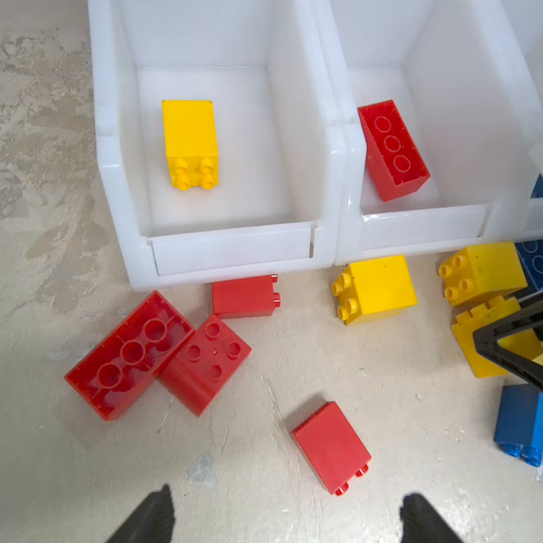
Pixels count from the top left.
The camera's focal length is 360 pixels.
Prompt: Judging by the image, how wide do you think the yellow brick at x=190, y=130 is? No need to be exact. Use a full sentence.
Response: Width-wise, the yellow brick at x=190, y=130 comes in at 31 millimeters.

